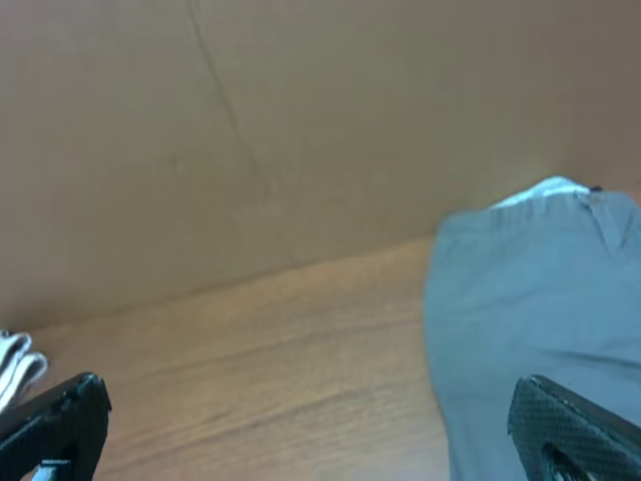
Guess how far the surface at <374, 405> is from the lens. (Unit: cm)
47.7 centimetres.
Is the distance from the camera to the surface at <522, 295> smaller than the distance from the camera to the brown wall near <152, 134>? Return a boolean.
True
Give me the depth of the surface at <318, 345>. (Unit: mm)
571 millimetres.
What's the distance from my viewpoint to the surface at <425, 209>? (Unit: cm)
66.4 centimetres.
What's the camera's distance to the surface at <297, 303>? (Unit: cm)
65.0 centimetres.
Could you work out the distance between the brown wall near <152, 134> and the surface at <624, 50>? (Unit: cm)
60.8 centimetres.
